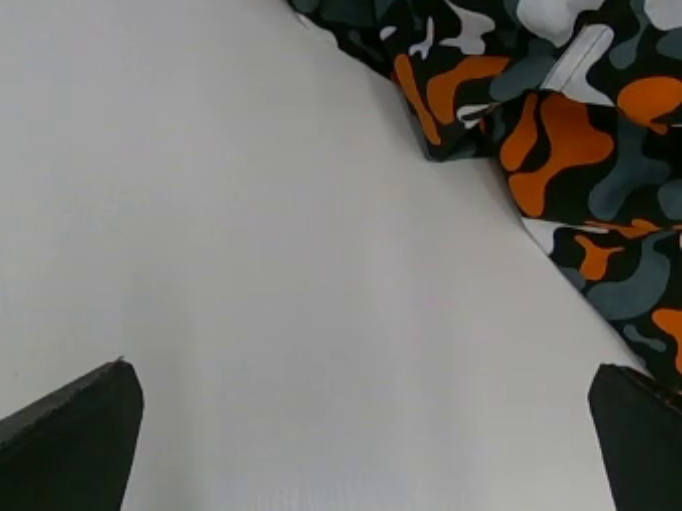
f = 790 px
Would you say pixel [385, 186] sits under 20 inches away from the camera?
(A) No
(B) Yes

B

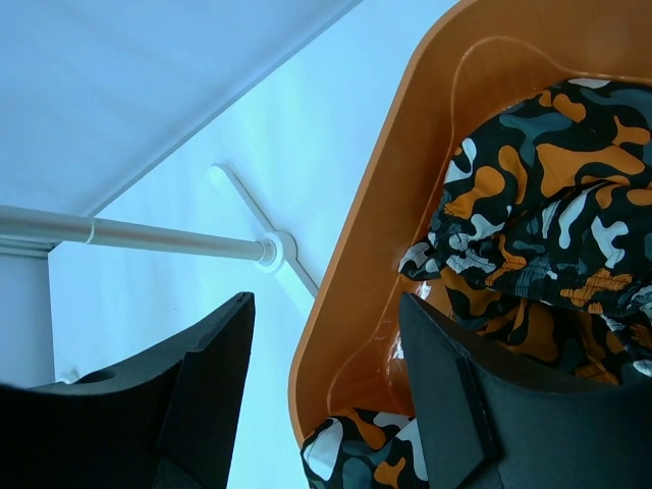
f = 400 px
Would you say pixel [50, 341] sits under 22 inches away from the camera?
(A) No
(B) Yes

A

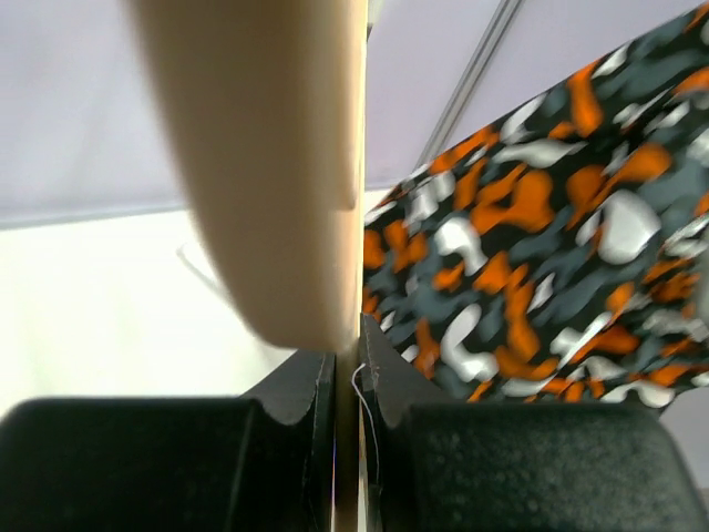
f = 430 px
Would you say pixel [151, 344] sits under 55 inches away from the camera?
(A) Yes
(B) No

A

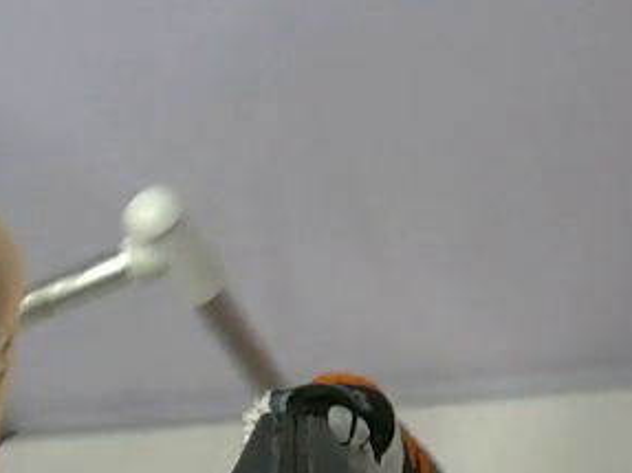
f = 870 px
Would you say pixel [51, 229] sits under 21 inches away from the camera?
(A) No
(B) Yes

A

